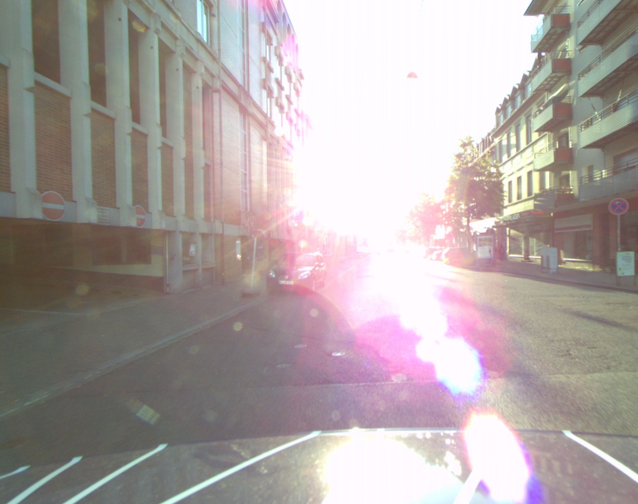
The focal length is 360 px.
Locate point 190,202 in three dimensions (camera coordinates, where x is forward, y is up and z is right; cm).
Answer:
(1393, 177, -436)

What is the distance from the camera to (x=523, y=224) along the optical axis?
1005 inches

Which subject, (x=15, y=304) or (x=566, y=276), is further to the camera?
(x=566, y=276)

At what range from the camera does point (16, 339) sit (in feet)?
25.4

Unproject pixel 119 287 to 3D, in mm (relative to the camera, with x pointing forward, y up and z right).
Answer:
(13378, -1145, -6358)

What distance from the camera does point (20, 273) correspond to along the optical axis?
548 inches

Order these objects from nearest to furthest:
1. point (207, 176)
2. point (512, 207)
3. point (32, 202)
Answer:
1. point (32, 202)
2. point (207, 176)
3. point (512, 207)

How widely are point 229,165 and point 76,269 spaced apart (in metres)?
6.74

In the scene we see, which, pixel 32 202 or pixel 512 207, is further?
pixel 512 207

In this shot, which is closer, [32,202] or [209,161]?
[32,202]

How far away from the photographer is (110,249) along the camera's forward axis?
884 inches

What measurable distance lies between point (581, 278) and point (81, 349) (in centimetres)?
1811

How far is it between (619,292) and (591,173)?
11300 mm

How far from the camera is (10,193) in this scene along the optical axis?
7.64 metres

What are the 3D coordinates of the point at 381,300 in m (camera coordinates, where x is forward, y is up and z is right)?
(11.19, -1.52, 2.06)

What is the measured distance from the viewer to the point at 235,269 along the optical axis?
1720 cm

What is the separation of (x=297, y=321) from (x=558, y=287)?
10825 mm

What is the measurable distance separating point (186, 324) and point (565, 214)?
77.0 ft

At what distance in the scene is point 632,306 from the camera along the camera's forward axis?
857 centimetres

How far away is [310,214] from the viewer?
34.1 metres

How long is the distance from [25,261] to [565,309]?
16.8 meters

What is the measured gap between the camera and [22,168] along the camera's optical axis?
25.1 feet

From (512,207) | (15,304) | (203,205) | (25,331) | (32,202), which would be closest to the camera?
(32,202)
